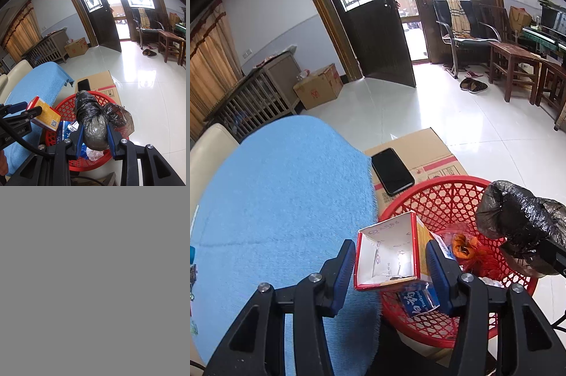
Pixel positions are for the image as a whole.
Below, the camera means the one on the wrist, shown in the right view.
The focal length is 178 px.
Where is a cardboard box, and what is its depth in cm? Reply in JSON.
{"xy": [432, 150], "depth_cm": 46.0}
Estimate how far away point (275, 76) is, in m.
1.250
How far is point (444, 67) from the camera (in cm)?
160.0
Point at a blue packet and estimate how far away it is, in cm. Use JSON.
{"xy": [418, 301], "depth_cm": 20.1}
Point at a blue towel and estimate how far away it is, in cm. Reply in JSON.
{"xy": [282, 208], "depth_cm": 24.9}
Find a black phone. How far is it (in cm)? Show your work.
Pixel: (392, 171)
Opposite edges: (378, 178), (404, 164)
Apparent span = sqrt((404 - 378)**2 + (178 - 164)**2) = 30 px
Actual span ~ 7.4 cm
Depth = focal length * actual span / apparent span = 178 * 7.4 / 30 = 43.9 cm
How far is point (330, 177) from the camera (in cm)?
25.2
